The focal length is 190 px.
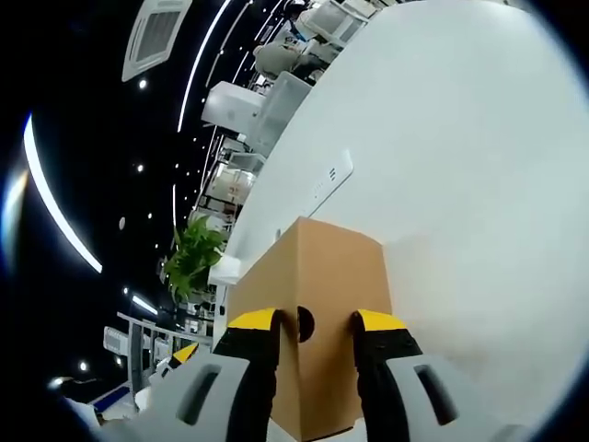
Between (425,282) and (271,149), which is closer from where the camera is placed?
(425,282)

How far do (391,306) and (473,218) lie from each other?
0.329 ft

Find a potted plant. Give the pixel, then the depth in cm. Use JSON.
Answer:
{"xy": [189, 258], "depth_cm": 64.4}

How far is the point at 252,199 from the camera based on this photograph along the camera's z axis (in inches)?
37.08

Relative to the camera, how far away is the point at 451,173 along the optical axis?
129mm

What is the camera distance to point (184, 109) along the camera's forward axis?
3451 millimetres

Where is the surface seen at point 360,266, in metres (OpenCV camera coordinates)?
(0.042, 0.033, 0.143)

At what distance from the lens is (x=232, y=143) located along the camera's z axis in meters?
4.66

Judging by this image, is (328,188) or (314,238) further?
(328,188)

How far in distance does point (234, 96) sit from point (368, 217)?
15.865 feet

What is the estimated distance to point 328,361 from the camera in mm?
91

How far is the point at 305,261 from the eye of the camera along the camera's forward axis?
12.0 centimetres

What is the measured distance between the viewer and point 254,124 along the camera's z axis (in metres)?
0.84

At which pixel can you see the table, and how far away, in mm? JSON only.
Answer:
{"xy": [460, 139], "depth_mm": 122}

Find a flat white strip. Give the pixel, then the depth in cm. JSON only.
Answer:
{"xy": [332, 180], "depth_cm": 30.6}

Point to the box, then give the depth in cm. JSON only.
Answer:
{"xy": [332, 267], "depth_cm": 12.8}

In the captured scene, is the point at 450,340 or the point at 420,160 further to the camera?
the point at 420,160

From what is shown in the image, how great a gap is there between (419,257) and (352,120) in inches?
10.52

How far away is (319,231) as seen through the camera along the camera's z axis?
140 millimetres

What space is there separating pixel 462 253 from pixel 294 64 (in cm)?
253.3

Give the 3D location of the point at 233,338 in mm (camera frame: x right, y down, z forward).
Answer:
(-35, 54, 76)
